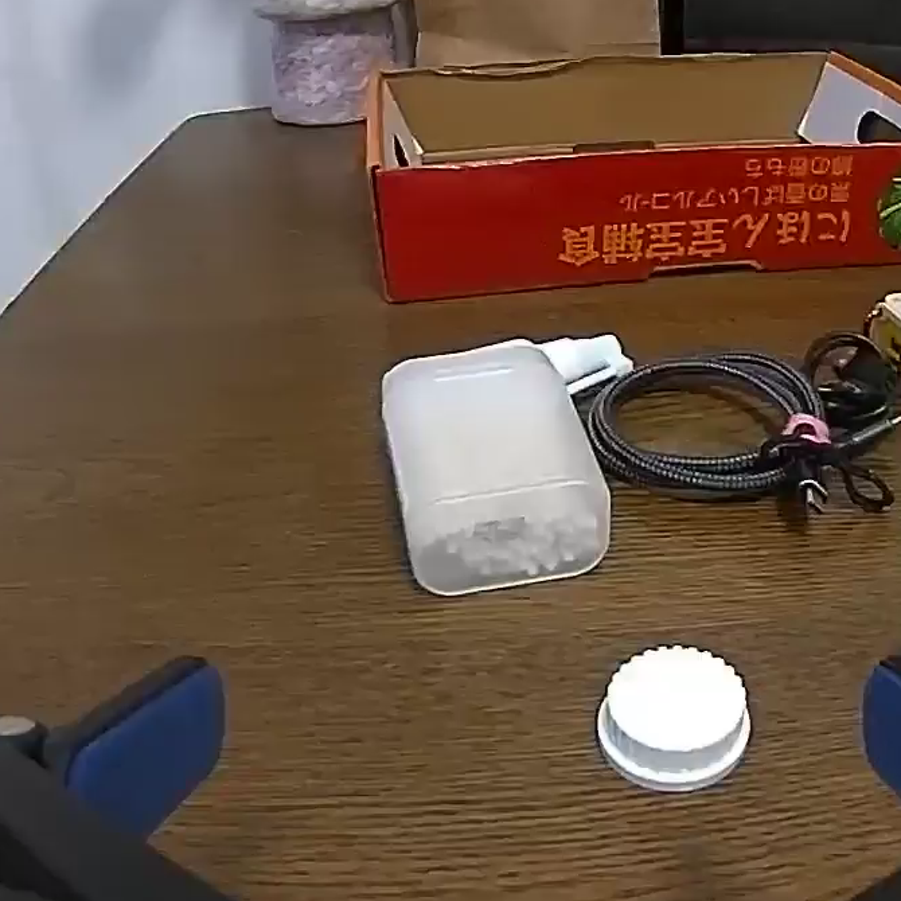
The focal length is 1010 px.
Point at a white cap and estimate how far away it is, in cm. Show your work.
Location: (674, 718)
Edges: (596, 719), (751, 719)
Apparent span = 751 - 596 = 155 px
Actual span ≈ 4.0 cm
Distance = focal length · actual span / apparent span = 1010 · 4.0 / 155 = 26.1 cm
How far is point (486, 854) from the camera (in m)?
0.233
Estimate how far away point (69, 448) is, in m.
0.392
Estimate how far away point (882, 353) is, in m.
0.412
